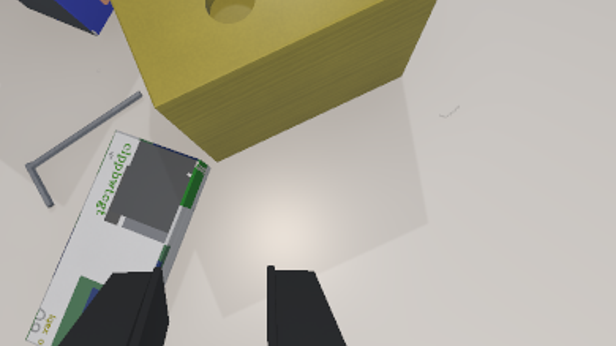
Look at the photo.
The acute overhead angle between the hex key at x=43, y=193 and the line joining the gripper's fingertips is 33°.
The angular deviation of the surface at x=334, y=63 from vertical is 0°.
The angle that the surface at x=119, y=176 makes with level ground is 0°.
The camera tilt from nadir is 10°.
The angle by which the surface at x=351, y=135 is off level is 0°.
